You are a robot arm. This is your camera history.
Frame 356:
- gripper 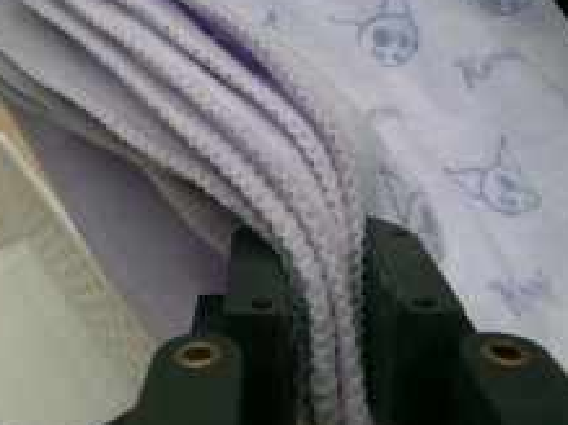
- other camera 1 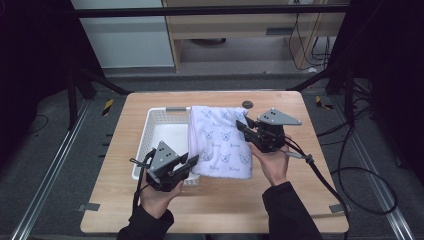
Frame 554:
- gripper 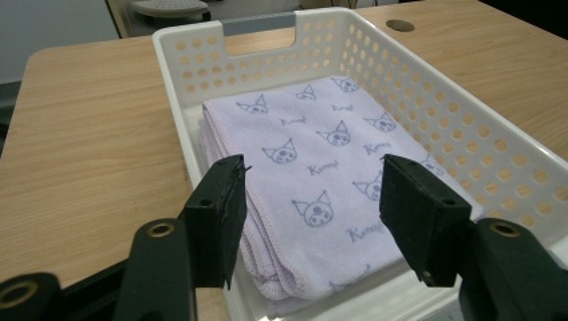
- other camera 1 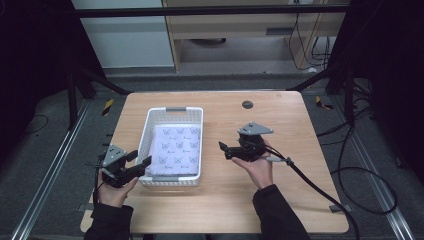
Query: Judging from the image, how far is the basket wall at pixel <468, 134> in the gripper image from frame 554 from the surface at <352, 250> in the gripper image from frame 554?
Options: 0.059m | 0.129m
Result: 0.129m
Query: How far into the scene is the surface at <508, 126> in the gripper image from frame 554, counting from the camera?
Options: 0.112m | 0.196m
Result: 0.196m
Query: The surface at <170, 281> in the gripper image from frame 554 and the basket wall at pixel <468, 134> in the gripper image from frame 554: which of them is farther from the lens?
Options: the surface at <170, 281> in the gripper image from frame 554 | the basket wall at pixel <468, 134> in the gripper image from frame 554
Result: the basket wall at pixel <468, 134> in the gripper image from frame 554
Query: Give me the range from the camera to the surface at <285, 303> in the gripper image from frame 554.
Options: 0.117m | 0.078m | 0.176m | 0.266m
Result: 0.176m
